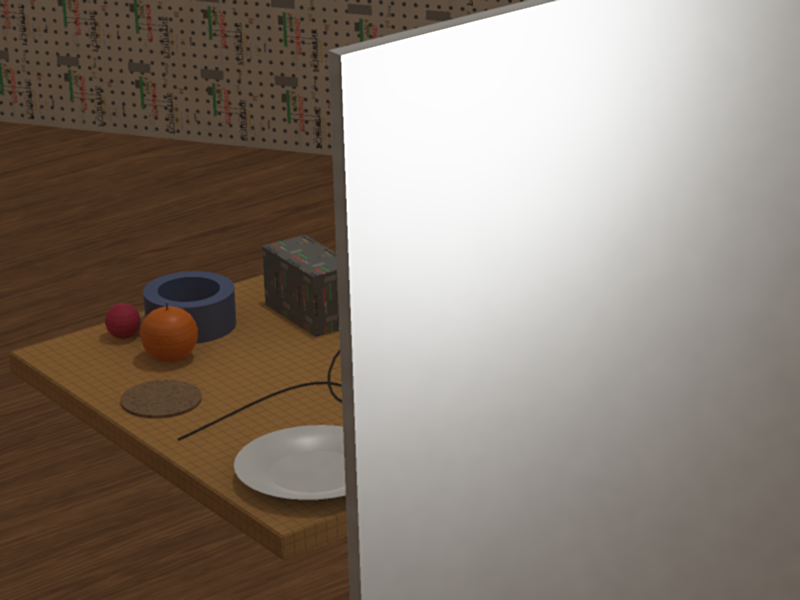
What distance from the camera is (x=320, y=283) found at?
2913 mm

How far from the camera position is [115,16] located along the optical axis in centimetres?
618.7

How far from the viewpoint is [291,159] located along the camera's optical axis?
20.054ft

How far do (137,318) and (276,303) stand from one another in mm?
178

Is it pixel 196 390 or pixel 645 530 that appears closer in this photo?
pixel 645 530

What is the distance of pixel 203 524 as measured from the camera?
14.456 ft

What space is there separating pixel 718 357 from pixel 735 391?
0.055 metres

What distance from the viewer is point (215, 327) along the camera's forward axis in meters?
2.930

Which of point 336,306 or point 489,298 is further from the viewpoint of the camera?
point 336,306

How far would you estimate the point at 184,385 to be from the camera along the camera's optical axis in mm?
2814

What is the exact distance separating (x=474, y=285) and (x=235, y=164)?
149.60 inches

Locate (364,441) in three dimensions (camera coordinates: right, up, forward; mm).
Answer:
(-34, -134, 2312)

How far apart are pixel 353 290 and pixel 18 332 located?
304.9 cm

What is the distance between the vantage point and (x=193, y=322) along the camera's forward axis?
2872mm

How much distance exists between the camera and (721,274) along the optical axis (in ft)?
8.339

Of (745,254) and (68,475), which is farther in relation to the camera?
(68,475)

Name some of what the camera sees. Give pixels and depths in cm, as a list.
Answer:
- ball (122, 321): 292.0 cm
- box (302, 283): 292.9 cm

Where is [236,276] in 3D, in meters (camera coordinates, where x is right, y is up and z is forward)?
(-0.364, 0.052, 5.441)
